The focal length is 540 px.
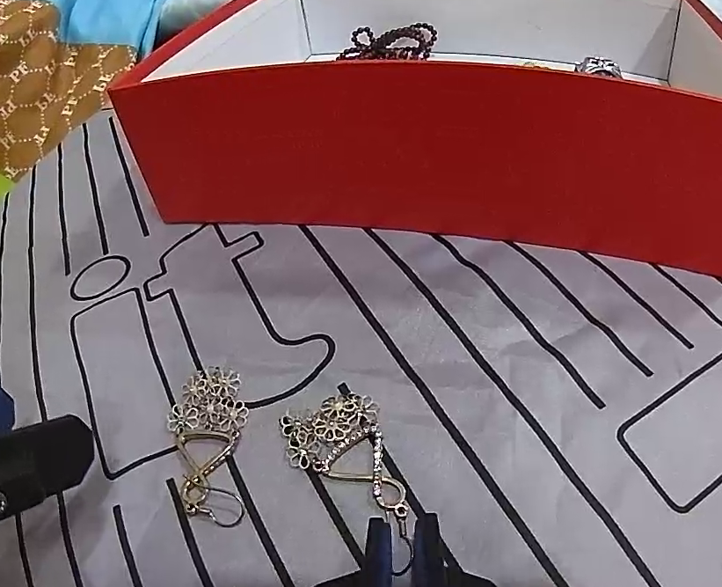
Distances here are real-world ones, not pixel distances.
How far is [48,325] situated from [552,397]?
0.183 meters

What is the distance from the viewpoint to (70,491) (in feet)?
0.459

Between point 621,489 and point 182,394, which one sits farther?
point 182,394

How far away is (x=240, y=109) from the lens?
170 mm

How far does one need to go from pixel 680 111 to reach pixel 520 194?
0.058 meters

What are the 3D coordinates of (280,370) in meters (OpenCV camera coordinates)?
(-0.024, 0.022, 0.158)

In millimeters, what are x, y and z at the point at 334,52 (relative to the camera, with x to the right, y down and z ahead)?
(-19, -158, 332)

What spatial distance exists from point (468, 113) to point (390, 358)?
7.5cm

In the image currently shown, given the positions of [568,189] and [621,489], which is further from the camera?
[568,189]

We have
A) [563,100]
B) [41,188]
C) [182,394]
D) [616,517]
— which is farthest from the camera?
[41,188]

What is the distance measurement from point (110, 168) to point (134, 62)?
0.609ft

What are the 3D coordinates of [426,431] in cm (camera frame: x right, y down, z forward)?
(1.7, 3.6, 13.7)

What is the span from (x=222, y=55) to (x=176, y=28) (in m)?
0.213

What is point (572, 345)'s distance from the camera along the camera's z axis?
148mm

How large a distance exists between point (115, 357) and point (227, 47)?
0.533ft

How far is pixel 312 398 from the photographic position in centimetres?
15.0

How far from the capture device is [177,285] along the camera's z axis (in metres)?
0.192

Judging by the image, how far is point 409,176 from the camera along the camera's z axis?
174 millimetres

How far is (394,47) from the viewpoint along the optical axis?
307mm

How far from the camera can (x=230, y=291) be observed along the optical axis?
0.185 m

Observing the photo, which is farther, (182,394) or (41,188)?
(41,188)

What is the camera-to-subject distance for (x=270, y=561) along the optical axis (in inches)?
4.70

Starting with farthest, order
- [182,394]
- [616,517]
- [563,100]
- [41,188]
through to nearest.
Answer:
[41,188] > [182,394] > [563,100] > [616,517]
